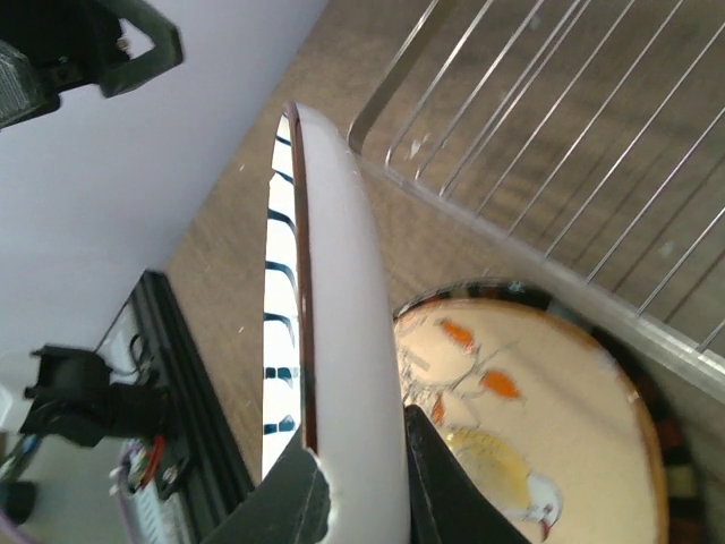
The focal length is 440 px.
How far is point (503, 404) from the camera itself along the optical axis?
0.821 ft

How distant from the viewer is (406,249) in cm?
37.0

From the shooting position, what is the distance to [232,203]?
0.617m

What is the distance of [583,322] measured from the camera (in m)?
0.231

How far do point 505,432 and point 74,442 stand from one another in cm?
44.3

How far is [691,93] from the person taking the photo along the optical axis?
26.1cm

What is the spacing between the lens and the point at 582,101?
1.008ft

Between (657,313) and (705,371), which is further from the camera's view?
(657,313)

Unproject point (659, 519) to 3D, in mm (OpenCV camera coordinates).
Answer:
(120, 99, 175)

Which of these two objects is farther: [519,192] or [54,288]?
[54,288]

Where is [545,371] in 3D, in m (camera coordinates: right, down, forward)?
(0.100, 0.053, 0.237)

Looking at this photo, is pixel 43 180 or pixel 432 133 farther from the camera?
pixel 43 180

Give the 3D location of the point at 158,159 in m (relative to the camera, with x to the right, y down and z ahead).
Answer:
(-0.314, -0.175, 0.682)

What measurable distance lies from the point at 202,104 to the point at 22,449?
75.6 cm

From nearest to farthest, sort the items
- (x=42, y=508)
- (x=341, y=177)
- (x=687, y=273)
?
(x=341, y=177) → (x=687, y=273) → (x=42, y=508)

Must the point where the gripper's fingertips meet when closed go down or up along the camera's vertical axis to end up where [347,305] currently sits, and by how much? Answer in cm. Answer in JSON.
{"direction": "up", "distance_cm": 2.9}

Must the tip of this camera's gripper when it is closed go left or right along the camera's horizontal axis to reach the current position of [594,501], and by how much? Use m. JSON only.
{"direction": "right", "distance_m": 0.106}

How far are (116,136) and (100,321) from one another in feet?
1.053

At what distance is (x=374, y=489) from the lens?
0.205 ft

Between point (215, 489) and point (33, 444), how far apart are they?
2.077ft

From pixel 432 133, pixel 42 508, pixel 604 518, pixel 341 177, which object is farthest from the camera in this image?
pixel 42 508

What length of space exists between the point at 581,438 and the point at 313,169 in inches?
7.94

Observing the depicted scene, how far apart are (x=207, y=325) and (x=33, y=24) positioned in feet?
1.256

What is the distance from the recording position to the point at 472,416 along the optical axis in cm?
26.0

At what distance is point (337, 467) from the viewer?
0.063m

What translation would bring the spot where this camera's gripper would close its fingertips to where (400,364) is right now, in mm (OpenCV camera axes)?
(26, 29, 207)

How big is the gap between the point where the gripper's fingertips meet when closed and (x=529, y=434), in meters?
0.174
